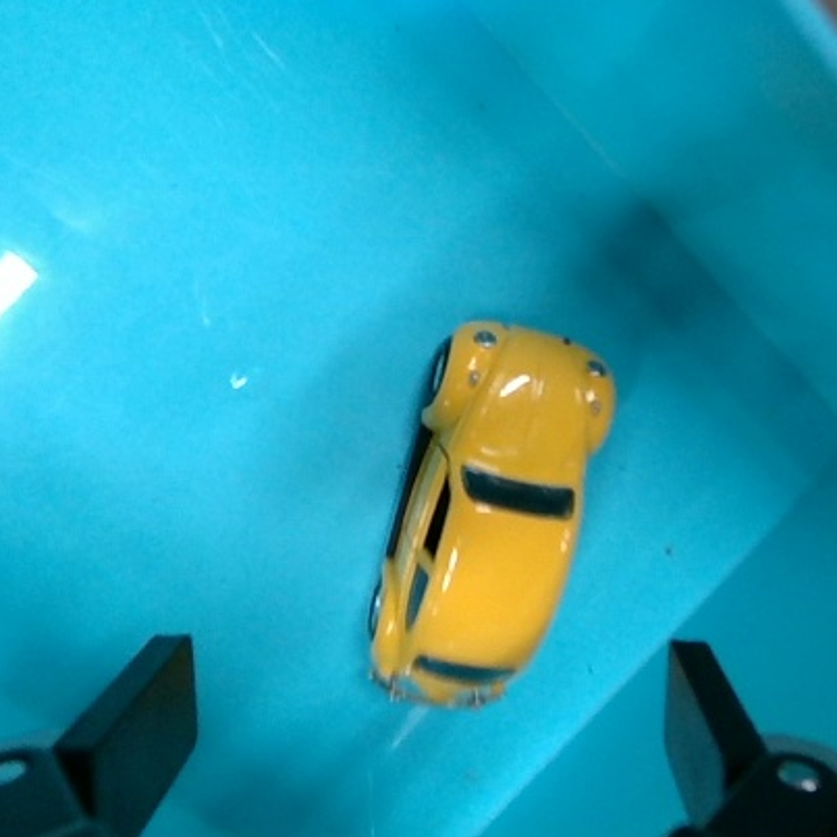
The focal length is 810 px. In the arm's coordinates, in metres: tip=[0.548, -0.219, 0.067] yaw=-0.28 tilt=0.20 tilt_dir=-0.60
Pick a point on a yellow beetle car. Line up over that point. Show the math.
Yellow beetle car: at (520, 399)
Where the gripper would land: (416, 572)
Gap right in the picture ~ 0.027 m
Gap up in the picture ~ 0.045 m
Picture right, in the arm's axes = (cos(yaw), sin(yaw)) = (cos(-0.28), sin(-0.28)) = (0.961, -0.276)
Picture up, in the arm's axes = (-sin(yaw), cos(yaw)) = (0.276, 0.961)
Move = gap right * picture right + gap up * picture up = 0.027 * (0.961, -0.276) + 0.045 * (0.276, 0.961) = (0.038, 0.036) m
Target = tip + move = (0.548, -0.219) + (0.038, 0.036) = (0.586, -0.183) m
Distance to move = sqrt(0.038**2 + 0.036**2) = 0.052 m
Lined up to begin with (within 0.02 m)? 0.052 >= 0.02, so no
